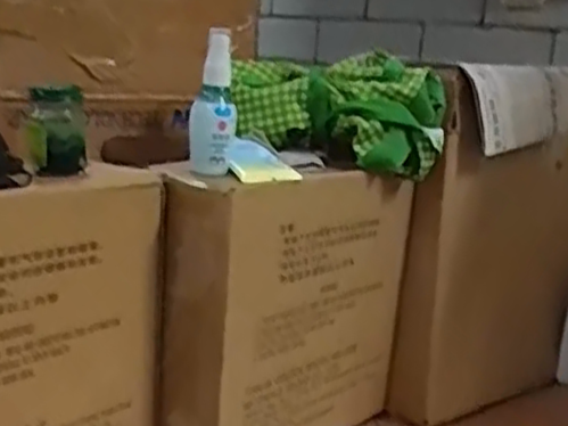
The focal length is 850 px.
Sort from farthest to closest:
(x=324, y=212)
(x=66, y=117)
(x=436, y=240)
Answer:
(x=436, y=240)
(x=324, y=212)
(x=66, y=117)

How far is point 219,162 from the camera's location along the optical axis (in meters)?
0.724

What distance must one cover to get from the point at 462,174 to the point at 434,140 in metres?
0.079

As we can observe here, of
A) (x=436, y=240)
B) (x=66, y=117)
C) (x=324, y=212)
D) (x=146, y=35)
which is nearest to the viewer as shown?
(x=66, y=117)

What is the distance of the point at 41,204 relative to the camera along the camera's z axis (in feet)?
2.005

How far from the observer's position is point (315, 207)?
76.4 centimetres

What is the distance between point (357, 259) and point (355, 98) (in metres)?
0.156

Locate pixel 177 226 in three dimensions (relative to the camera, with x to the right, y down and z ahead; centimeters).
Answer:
(-8.9, 1.1, 70.3)

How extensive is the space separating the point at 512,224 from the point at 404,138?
221mm

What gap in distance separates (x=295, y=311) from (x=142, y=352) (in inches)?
5.63

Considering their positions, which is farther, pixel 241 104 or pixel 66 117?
pixel 241 104

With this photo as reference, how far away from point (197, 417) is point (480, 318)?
0.374 meters

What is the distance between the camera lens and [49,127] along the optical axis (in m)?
0.660

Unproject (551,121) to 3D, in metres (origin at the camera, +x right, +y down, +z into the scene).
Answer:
(0.299, -0.103, 0.962)

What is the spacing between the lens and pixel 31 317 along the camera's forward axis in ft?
2.029

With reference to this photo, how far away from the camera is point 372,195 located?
0.829 metres

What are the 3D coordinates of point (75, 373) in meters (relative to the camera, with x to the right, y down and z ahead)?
(-0.165, 0.127, 0.665)

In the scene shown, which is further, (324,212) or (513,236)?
(513,236)

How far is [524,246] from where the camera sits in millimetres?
980

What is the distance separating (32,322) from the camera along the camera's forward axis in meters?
0.619

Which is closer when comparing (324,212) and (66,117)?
(66,117)

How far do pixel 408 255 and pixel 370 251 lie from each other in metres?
0.070

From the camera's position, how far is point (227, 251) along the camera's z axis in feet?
2.174
